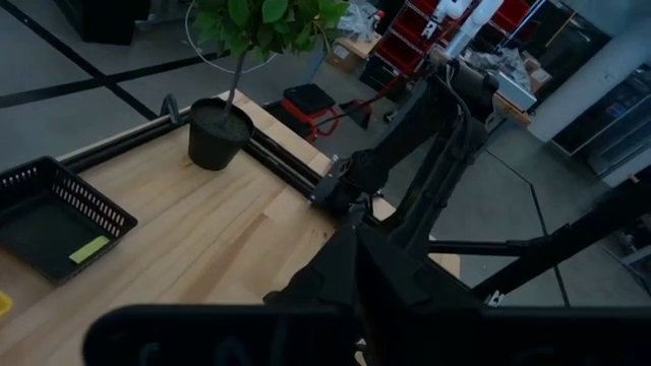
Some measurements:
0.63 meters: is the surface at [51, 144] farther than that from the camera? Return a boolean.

True

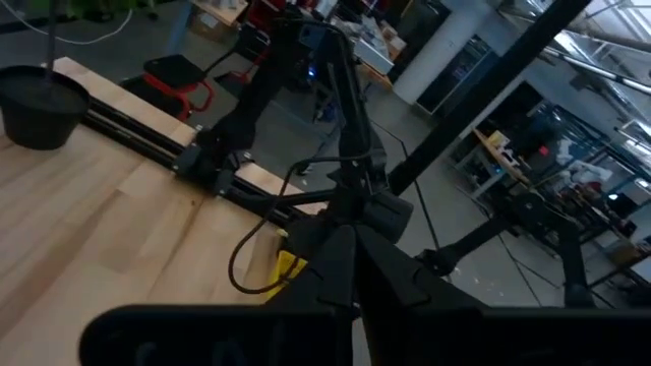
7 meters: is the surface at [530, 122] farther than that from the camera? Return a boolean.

False

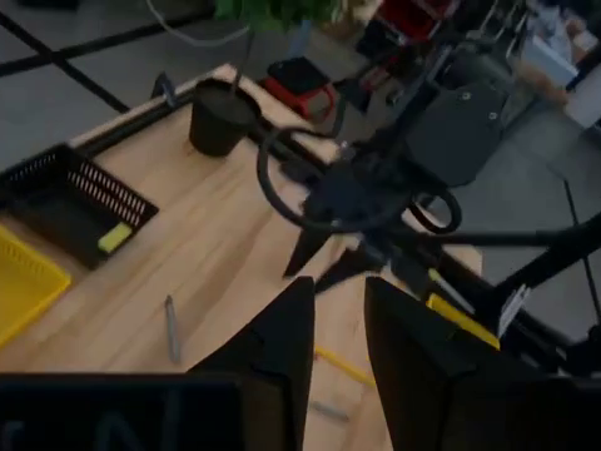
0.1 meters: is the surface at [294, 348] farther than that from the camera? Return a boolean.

False

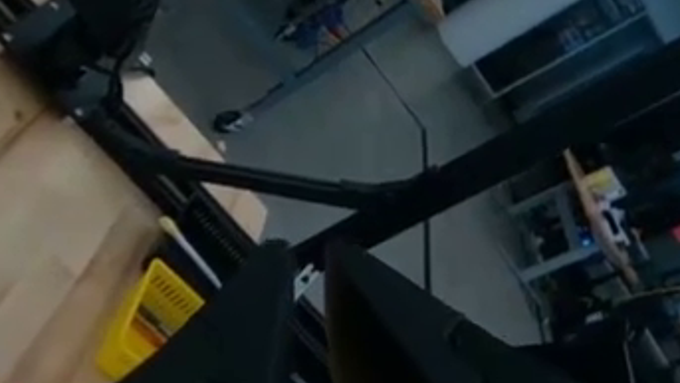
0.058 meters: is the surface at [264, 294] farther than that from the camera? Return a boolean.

True

